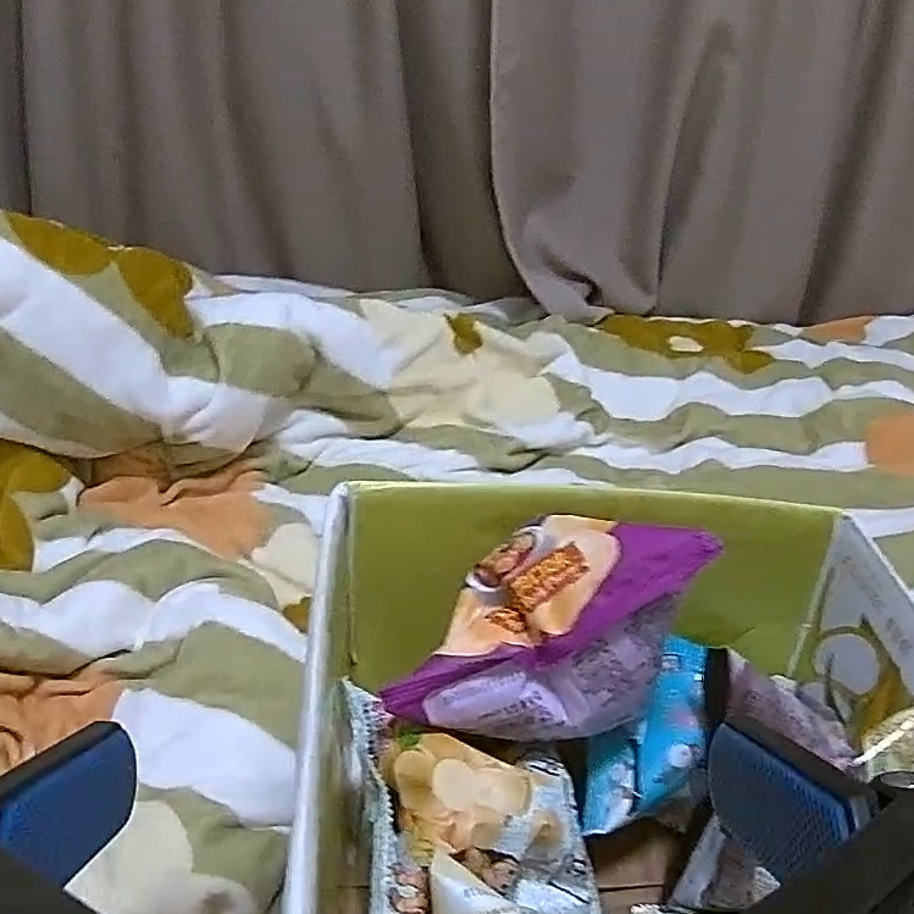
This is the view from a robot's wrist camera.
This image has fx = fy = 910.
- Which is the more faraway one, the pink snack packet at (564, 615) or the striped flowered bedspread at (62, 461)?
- The striped flowered bedspread lies farther out.
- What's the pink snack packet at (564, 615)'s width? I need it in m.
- Just about 0.083 meters.
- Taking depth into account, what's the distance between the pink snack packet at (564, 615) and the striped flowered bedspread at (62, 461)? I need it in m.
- Straight line: 0.675 meters.
